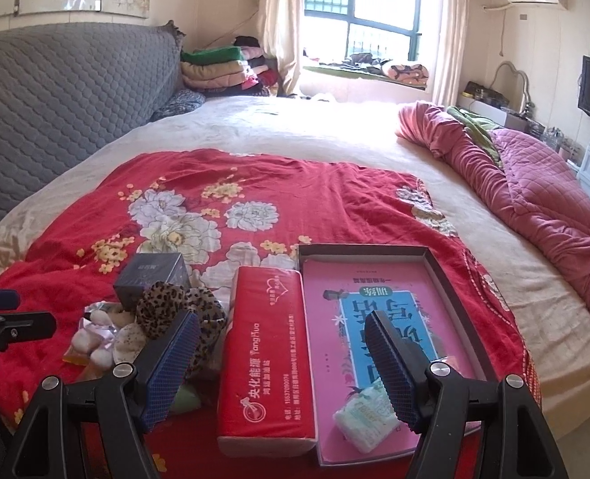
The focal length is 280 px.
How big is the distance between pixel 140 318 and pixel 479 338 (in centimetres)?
40.3

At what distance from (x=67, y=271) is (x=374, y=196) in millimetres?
640

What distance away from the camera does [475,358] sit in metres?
0.279

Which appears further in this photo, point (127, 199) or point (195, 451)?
point (127, 199)

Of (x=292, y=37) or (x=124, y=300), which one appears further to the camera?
(x=292, y=37)

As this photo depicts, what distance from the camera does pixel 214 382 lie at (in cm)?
25.2

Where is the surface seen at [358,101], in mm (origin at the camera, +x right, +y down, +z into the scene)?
(694, -1484, 2671)

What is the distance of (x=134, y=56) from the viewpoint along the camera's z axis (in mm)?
1012

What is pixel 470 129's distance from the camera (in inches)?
34.48

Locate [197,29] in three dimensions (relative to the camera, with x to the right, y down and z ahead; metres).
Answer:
(-0.956, -2.134, 2.075)

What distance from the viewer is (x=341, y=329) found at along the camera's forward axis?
32.9cm

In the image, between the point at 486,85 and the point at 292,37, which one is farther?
the point at 486,85

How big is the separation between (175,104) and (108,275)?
4.367 feet

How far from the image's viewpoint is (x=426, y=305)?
1.197 feet

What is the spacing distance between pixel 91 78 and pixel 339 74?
2480mm

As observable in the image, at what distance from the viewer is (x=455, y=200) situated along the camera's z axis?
67.6 centimetres

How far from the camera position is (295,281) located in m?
0.284

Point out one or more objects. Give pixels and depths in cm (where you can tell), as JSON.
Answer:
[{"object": "barred window", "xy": [362, 1]}, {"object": "crumpled pink quilt", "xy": [559, 212]}, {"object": "grey quilted headboard", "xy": [43, 86]}, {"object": "cream sheet", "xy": [335, 131], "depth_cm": 108.1}, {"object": "red tissue pack", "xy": [265, 360], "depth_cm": 20.4}]
